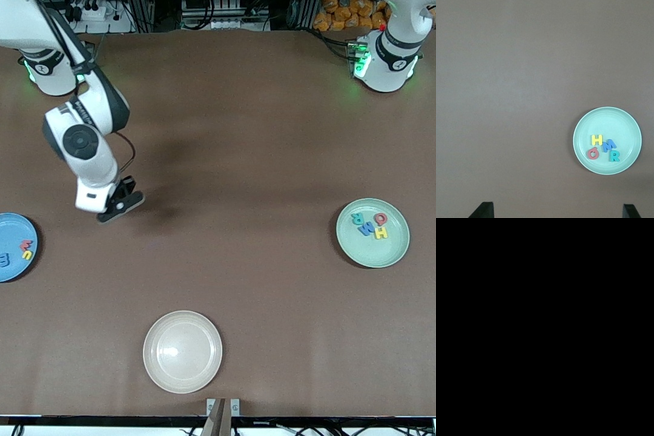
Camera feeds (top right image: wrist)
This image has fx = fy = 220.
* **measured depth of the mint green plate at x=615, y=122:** 25.6 in.
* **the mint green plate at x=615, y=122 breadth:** 7.9 in.
